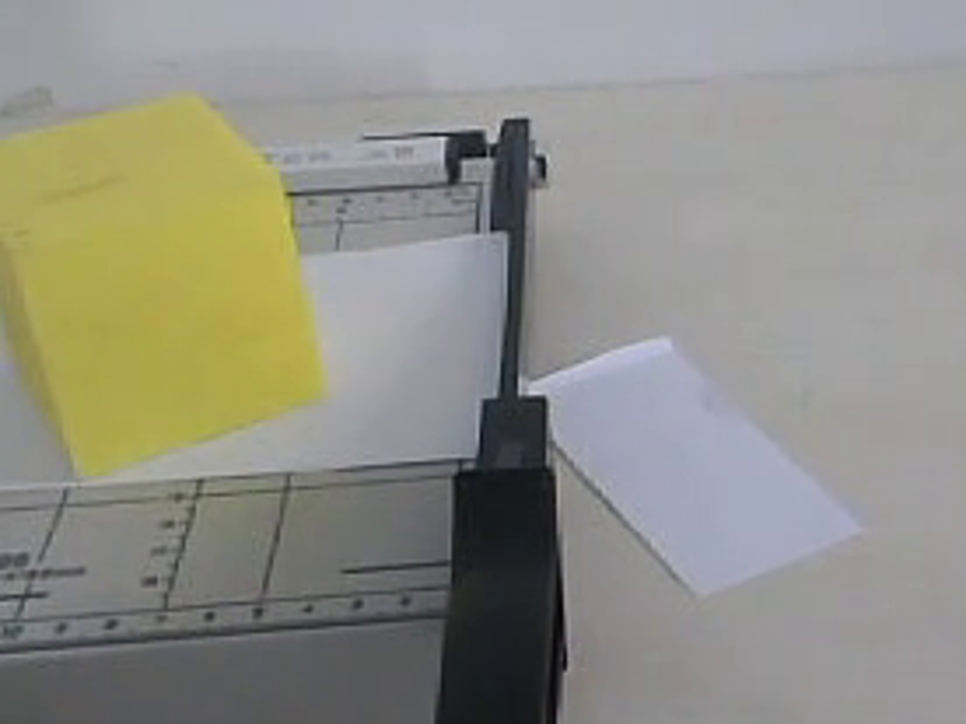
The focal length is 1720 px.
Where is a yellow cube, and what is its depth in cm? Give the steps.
Location: (134, 232)
Edges: (95, 117), (203, 439)
Size in pixels = √((203 − 95)² + (439 − 117)²) = 340 px
Actual size ≈ 8.2 cm
Depth = focal length × actual size ÷ size in pixels = 1720 × 8.2 ÷ 340 = 41.5 cm
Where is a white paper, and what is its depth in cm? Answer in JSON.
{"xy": [652, 435], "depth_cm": 47.4}
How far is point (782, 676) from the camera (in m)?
0.39
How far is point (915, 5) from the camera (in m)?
0.65
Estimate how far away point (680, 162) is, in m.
0.61
